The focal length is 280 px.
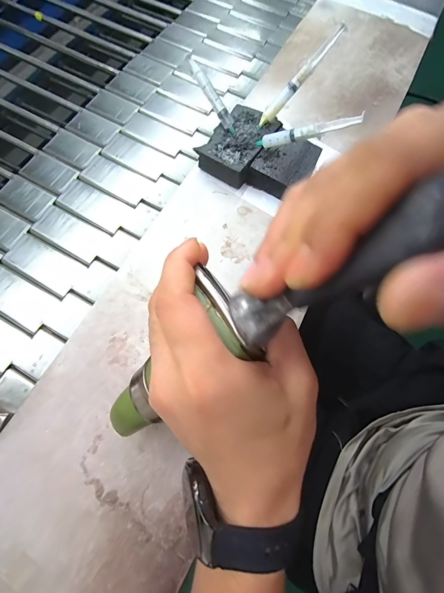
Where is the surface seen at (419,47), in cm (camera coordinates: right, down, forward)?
(40.2, -50.6, 56.4)

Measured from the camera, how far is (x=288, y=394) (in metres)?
0.137

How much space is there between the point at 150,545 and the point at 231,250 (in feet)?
1.131

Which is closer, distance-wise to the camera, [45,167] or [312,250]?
[312,250]

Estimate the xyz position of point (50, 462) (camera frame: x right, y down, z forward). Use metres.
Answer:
(-0.184, 0.178, 0.297)

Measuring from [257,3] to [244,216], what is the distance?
67.4cm

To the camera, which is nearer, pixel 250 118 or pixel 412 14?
pixel 250 118

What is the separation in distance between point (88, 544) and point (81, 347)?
0.650 ft

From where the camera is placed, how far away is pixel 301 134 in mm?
367

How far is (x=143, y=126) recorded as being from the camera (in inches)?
21.30

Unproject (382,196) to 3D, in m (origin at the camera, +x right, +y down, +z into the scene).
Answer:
(0.050, -0.031, 0.086)

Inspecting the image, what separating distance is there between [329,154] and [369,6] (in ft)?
1.448

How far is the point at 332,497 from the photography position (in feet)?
1.190

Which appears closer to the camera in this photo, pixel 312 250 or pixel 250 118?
pixel 312 250

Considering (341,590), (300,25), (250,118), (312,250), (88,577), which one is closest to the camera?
(312,250)

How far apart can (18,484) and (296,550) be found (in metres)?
0.360

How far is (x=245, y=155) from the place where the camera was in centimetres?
40.8

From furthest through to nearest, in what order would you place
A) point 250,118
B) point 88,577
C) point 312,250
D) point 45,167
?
1. point 45,167
2. point 250,118
3. point 88,577
4. point 312,250

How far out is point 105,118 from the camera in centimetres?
54.3

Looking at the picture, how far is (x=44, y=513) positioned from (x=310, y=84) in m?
0.723

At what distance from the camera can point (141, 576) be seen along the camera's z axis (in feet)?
0.883

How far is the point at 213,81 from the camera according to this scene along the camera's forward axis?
593 millimetres

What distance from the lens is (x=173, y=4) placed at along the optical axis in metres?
0.686
